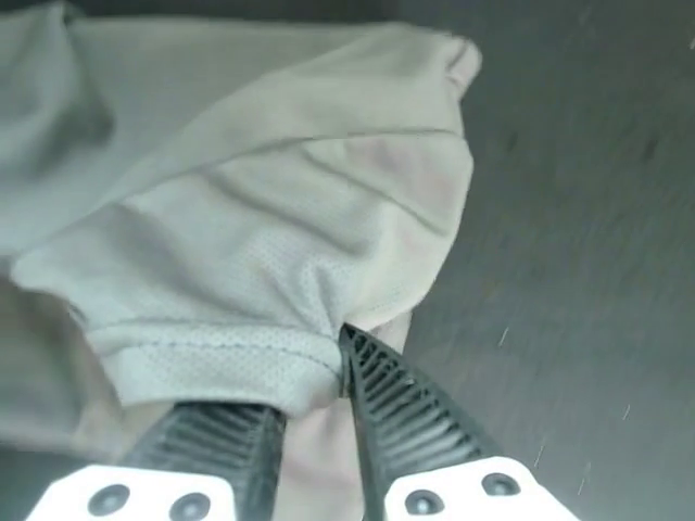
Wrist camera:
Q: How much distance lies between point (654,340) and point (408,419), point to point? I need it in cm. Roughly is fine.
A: 23
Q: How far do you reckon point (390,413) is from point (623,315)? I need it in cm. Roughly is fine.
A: 22
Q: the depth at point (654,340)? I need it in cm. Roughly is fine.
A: 27
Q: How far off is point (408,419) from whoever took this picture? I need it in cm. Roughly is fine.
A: 10
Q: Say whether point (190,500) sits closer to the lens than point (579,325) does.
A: Yep.
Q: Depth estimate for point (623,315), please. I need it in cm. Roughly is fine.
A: 26
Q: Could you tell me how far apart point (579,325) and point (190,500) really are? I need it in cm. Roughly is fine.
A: 24
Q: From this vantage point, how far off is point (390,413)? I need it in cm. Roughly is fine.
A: 10
